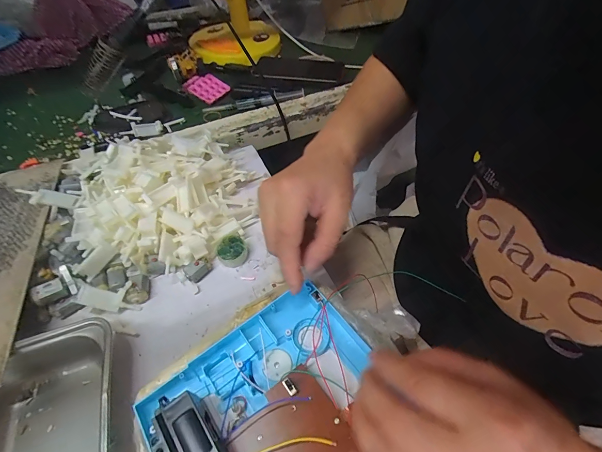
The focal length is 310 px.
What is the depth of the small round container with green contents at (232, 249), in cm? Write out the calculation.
Edge pixels: (232, 234), (232, 267)
True size ≈ 3.7 cm
Apparent size = 267 - 234 = 33 px
Depth = focal length × true size / apparent size = 310 × 3.7 / 33 = 34.8 cm
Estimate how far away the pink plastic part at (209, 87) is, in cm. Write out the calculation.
Edge pixels: (183, 85), (230, 89)
True size ≈ 8.6 cm
Apparent size = √((230 - 183)² + (89 - 85)²) = 47 px
Depth = focal length × true size / apparent size = 310 × 8.6 / 47 = 56.7 cm
